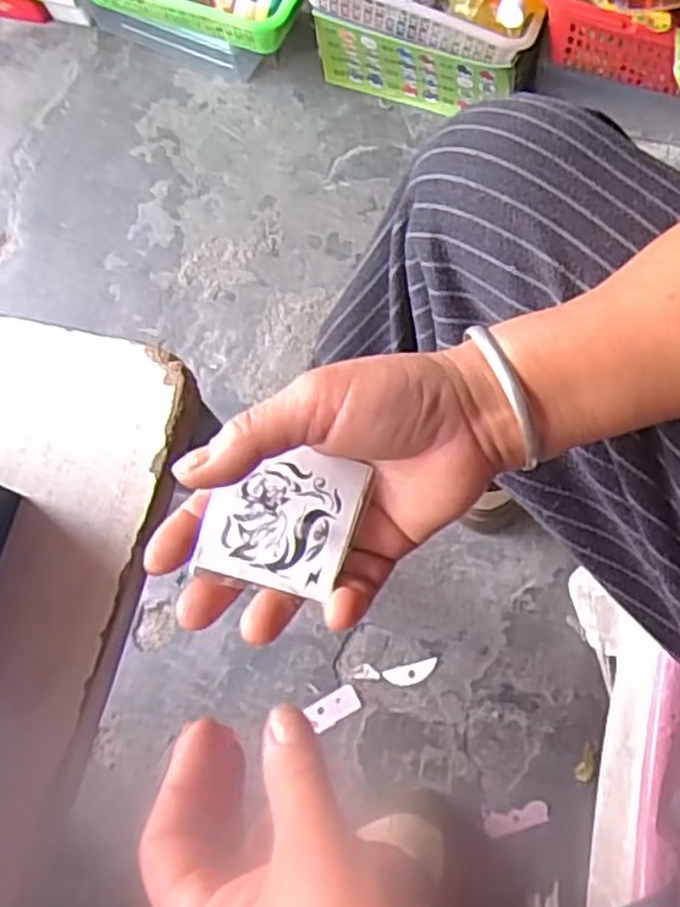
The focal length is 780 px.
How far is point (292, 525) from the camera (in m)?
0.305
